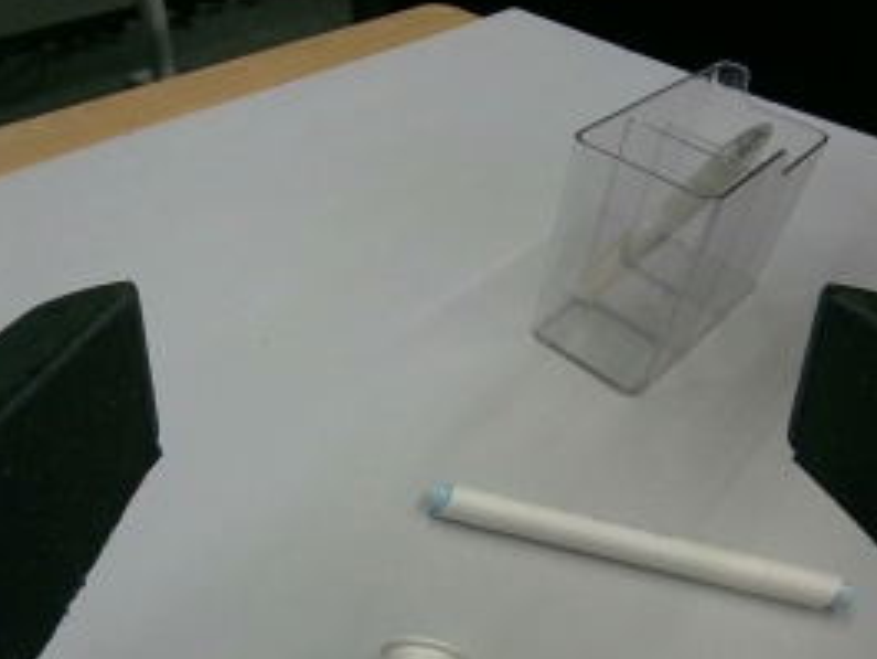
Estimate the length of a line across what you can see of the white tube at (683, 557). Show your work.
Actual size ≈ 15.1 cm
Edge pixels: (427, 497), (853, 597)
Size in pixels = √((853 − 427)² + (597 − 497)²) = 438 px
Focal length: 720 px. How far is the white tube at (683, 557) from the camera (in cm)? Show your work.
Depth = focal length × actual size ÷ size in pixels = 720 × 15.1 ÷ 438 = 24.8 cm
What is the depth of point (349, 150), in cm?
46.3
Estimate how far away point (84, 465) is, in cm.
7.4
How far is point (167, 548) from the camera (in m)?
0.252
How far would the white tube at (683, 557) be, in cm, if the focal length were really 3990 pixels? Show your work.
Depth = focal length × actual size ÷ size in pixels = 3990 × 15.1 ÷ 438 = 137.6 cm
